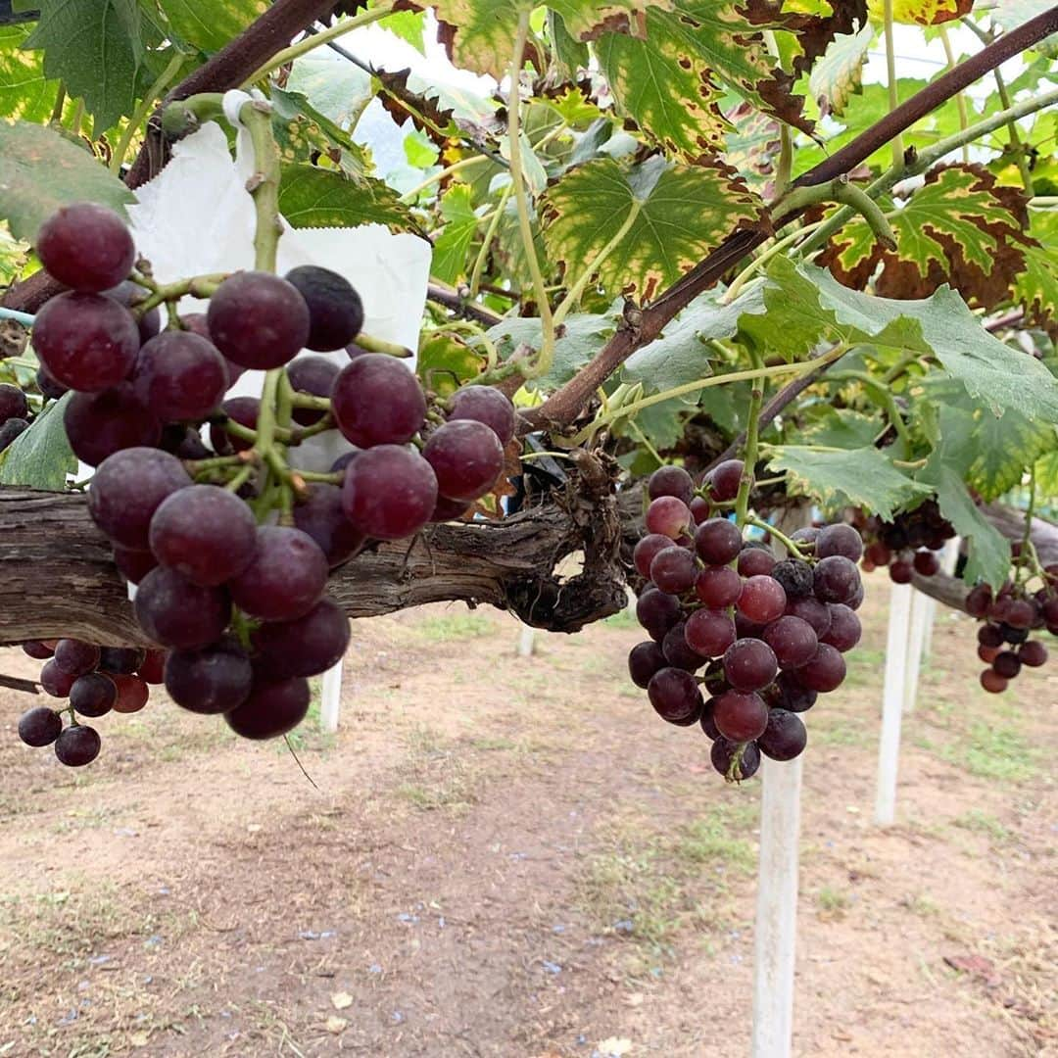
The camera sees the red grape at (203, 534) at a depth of 35.0 centimeters.
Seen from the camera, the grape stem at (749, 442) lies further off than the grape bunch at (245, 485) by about 25.1 centimeters.
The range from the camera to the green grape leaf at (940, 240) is 71.0 centimeters.
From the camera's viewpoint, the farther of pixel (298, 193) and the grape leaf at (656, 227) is the grape leaf at (656, 227).
